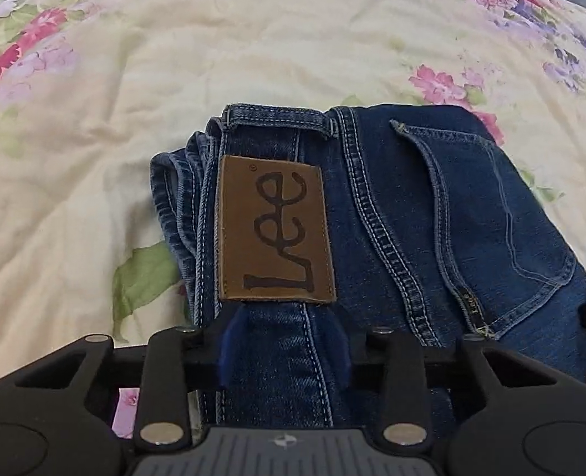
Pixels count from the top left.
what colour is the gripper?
The gripper is black.
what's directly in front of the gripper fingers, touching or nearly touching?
folded denim
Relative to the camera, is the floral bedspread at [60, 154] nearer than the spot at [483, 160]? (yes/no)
Yes
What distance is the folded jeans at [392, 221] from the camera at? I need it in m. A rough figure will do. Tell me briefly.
Approximately 0.21 meters.
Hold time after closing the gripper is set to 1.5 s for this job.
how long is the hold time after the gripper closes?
The hold time is 1.5 s.
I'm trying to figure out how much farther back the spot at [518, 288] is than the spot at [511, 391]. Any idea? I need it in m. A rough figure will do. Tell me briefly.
Just about 0.15 meters.
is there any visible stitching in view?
yes, there is
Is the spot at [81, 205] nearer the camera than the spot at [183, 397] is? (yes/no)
No
